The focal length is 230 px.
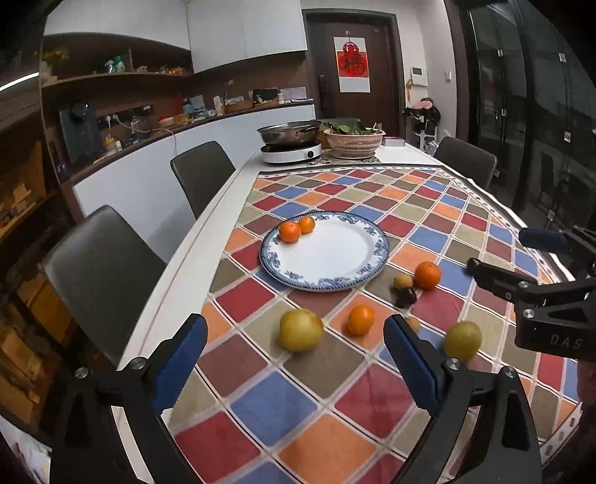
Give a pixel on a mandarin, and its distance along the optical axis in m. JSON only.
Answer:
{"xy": [360, 319], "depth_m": 0.242}

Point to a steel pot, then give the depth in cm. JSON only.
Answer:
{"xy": [289, 134], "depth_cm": 76.1}

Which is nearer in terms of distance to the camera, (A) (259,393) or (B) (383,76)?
(A) (259,393)

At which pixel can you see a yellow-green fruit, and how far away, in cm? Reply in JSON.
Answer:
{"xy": [462, 340], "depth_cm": 17.8}

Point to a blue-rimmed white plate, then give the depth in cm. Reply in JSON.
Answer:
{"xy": [335, 256], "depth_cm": 36.8}

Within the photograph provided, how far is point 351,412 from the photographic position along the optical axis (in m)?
0.18

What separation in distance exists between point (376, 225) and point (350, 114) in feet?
7.28

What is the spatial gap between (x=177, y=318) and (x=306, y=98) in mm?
2178

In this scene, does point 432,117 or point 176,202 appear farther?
point 432,117

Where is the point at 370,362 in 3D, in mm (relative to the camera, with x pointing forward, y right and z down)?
(220, 82, 120)

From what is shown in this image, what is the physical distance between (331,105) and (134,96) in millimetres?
1864

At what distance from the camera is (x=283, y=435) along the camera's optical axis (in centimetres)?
16.8

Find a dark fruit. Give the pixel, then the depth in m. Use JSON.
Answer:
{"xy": [405, 296], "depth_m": 0.262}

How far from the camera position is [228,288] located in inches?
13.40

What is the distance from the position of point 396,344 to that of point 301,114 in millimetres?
2030

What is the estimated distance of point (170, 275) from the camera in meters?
0.38

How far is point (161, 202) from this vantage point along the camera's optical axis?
3.407 feet

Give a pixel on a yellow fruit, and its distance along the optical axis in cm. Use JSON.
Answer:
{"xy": [301, 330], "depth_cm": 22.3}

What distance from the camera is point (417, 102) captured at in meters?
1.74

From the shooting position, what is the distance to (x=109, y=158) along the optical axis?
65.6 centimetres

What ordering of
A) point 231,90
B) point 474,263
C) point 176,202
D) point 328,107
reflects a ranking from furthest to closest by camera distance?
point 328,107 > point 231,90 > point 176,202 > point 474,263

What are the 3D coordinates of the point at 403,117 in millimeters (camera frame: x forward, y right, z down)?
(1869, 1116, -1400)

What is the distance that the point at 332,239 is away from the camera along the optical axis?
1.328ft
